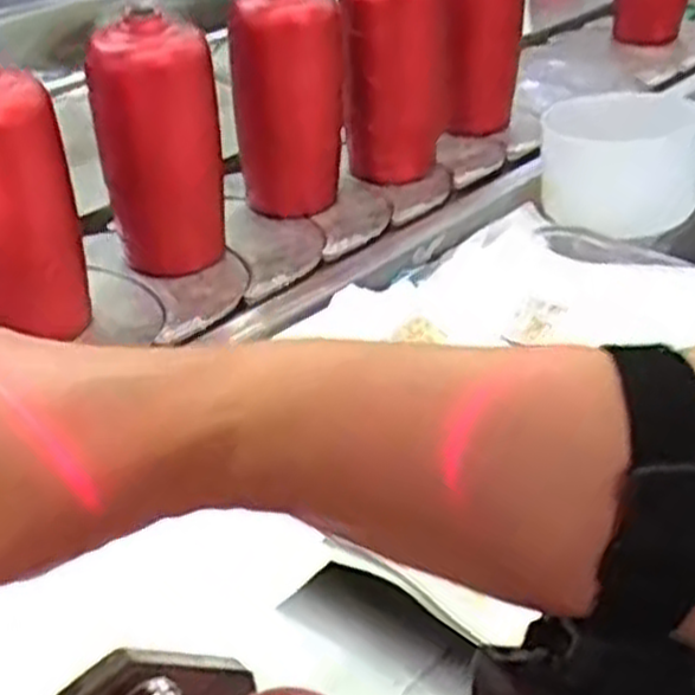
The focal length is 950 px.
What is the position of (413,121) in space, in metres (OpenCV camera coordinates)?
(0.058, -0.199, 0.838)

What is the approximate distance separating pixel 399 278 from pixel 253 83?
195 millimetres

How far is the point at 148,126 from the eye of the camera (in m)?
0.655

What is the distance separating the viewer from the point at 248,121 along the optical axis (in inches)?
29.80

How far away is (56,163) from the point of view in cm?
58.3

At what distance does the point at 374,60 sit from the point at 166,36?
0.222 m

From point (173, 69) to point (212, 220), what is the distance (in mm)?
116

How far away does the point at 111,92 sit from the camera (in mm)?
641

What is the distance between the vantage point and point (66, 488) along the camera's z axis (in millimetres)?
218

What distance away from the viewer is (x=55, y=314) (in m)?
0.608

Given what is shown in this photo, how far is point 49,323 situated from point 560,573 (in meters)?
0.444

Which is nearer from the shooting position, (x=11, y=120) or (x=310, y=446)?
(x=310, y=446)

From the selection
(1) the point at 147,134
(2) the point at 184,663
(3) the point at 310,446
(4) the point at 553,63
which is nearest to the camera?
(3) the point at 310,446

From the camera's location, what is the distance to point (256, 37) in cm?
71.6

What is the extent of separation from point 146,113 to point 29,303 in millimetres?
157

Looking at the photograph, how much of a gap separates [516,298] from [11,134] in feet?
1.172

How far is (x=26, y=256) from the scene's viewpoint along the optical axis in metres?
0.584

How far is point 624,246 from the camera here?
724 mm

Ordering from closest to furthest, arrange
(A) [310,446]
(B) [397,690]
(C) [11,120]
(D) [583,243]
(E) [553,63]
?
(A) [310,446]
(B) [397,690]
(C) [11,120]
(D) [583,243]
(E) [553,63]

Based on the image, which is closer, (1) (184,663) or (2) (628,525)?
(2) (628,525)

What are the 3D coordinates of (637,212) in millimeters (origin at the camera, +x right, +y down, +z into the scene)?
(242, -112, 796)

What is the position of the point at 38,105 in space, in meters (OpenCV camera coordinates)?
(-0.182, -0.142, 0.558)

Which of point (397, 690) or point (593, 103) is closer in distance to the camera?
point (397, 690)
